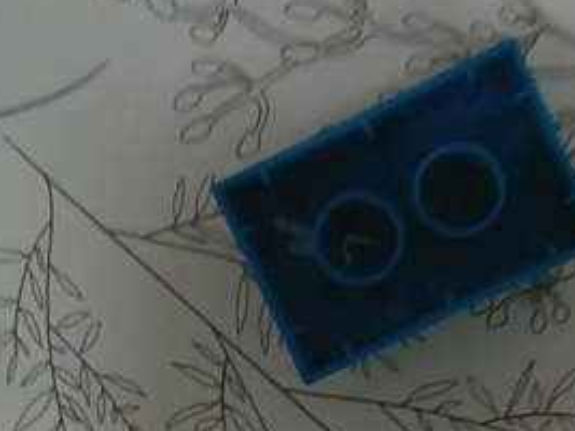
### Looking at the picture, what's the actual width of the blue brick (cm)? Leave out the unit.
3.1

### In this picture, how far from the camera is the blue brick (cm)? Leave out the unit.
12.2

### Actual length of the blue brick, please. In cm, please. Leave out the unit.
4.7

